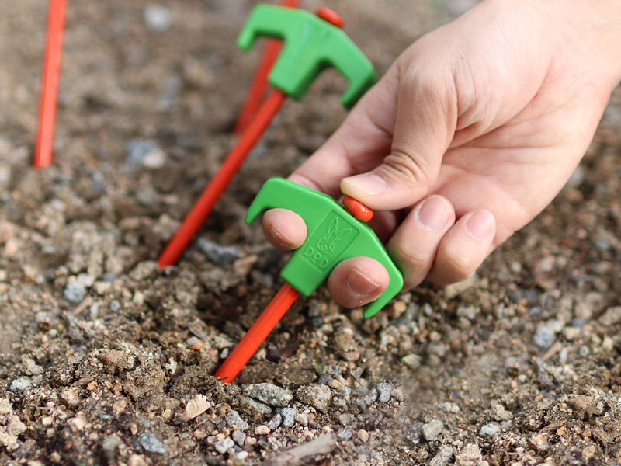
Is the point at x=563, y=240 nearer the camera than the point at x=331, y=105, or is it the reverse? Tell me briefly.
The point at x=563, y=240, it seems.
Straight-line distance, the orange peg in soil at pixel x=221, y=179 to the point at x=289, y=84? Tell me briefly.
About 4.4 centimeters, straight-line.
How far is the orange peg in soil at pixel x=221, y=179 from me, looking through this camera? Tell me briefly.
Approximately 22.8 centimeters.
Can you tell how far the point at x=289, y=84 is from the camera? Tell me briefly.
About 23.0 centimeters.
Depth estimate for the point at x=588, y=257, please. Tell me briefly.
Close to 22.5 centimeters.
